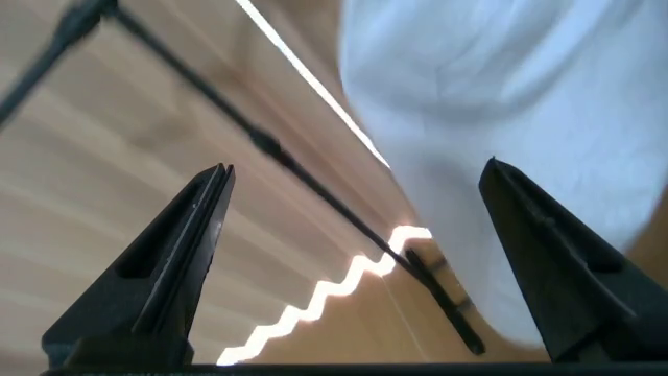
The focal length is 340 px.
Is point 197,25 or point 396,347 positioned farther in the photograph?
point 396,347

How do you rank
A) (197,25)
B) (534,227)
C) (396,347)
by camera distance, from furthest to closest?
(396,347) → (197,25) → (534,227)

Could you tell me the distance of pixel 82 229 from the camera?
87.3cm

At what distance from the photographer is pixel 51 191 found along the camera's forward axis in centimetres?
78.9

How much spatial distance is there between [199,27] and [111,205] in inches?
19.44

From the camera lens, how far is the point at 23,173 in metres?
0.749

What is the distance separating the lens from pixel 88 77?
685 mm

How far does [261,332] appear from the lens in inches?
55.96

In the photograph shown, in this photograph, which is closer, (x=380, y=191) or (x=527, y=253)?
(x=527, y=253)

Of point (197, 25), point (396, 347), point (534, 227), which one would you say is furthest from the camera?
point (396, 347)

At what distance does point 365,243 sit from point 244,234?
1.451 ft

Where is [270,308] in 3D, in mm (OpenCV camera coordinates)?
(-227, 473, 1335)

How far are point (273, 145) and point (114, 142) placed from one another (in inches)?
16.67

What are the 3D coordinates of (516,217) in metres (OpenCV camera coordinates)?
(0.068, 0.011, 0.123)

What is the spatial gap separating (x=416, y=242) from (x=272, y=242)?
0.536 meters

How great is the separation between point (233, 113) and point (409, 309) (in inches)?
36.18

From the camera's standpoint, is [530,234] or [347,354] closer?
[530,234]

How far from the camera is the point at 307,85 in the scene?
2.693ft

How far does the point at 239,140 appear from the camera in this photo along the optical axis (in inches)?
33.66

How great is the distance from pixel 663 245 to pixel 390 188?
0.711 m

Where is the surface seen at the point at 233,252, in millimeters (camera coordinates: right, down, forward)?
(-311, 210, 1110)

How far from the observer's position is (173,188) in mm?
889

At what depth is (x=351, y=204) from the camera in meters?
1.150
